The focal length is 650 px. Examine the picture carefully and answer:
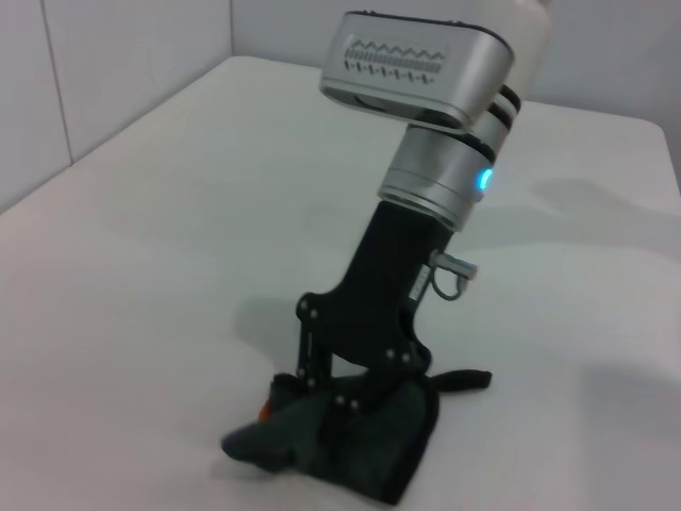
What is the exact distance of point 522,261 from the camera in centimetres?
57.5

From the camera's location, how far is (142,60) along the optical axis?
727 mm

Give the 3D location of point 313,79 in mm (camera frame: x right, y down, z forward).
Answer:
(-28, -248, 898)

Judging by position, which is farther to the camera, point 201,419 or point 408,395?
point 201,419

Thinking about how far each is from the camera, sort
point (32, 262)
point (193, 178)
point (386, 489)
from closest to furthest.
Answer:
1. point (386, 489)
2. point (32, 262)
3. point (193, 178)

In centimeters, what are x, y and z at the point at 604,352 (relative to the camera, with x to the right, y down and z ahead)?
(20.1, 7.0, 48.5)

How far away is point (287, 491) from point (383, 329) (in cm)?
10.8

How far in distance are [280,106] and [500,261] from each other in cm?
37.4

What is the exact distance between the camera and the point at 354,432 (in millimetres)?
354

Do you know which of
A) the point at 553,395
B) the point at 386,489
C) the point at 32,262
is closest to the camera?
the point at 386,489

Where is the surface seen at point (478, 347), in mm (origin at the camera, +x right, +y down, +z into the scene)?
(107, 66, 479)

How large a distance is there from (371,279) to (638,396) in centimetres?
22.4

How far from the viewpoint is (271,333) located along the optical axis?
47.5 centimetres

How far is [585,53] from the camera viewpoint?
2.733ft

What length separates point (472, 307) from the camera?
0.518 meters

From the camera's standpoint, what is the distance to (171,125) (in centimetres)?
74.6

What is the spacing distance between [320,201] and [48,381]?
0.996ft

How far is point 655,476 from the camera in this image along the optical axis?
1.304 ft

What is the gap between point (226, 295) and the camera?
0.506 metres

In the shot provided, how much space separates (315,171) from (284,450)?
38.7 centimetres

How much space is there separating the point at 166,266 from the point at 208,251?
0.126 ft

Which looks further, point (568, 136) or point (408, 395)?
point (568, 136)
